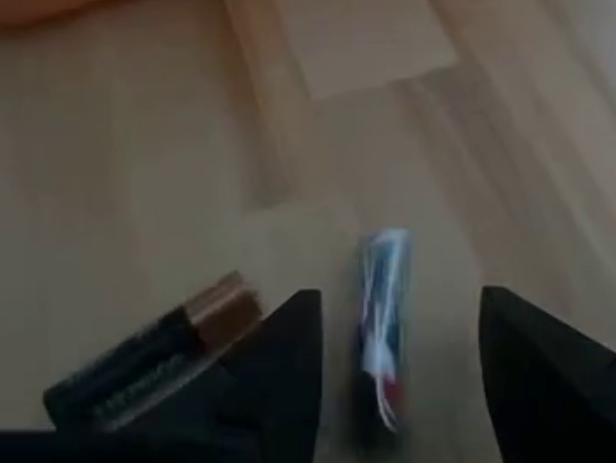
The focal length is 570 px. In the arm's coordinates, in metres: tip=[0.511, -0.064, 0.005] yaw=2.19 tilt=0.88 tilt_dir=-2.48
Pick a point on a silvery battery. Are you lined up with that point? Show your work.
Silvery battery: at (380, 329)
Where the gripper would land if it went straight down: (386, 319)
Offset right in the image ≈ -0.001 m
Offset up in the image ≈ -0.002 m
Image right, in the arm's axes = (cos(yaw), sin(yaw)) = (cos(2.19), sin(2.19)) = (-0.580, 0.814)
Image up, in the arm's axes = (-sin(yaw), cos(yaw)) = (-0.814, -0.580)
Move = offset right × image right + offset up × image up = -0.001 × (-0.580, 0.814) + (-0.002) × (-0.814, -0.580) = (0.002, 0.000) m
Goal = tip + move = (0.511, -0.064) + (0.002, 0.000) = (0.513, -0.064) m
Length of the move = √(0.002² + 0.000²) = 0.002 m
Lined up (within 0.02 m)? 0.002 < 0.02, so yes
